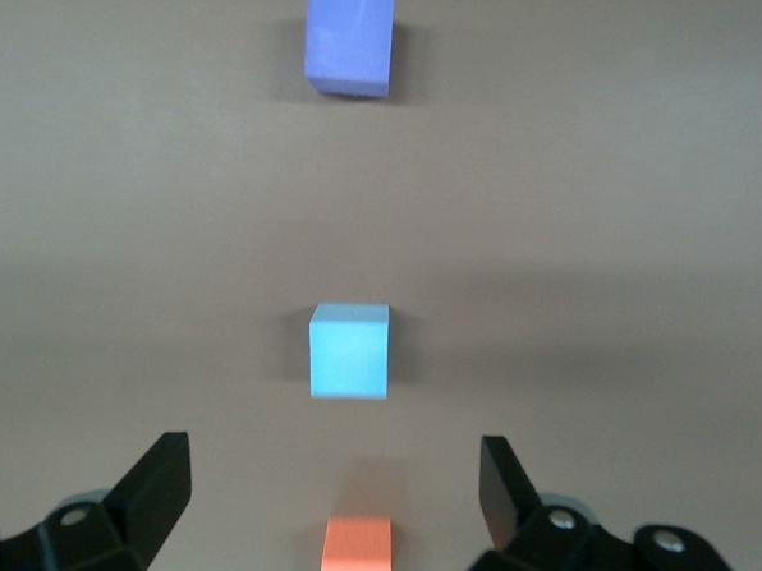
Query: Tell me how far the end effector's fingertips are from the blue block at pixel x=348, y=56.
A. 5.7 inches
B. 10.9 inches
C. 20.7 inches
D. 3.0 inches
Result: B
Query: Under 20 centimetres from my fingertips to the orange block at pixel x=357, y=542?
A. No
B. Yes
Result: A
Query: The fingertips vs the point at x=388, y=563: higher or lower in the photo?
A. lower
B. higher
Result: B
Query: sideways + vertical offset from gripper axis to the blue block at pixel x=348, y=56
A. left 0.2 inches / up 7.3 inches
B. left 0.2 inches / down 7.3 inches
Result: A
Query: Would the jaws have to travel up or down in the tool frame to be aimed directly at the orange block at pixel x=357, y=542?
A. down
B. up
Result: A
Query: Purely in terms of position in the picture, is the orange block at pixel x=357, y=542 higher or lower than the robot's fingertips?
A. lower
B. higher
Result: A
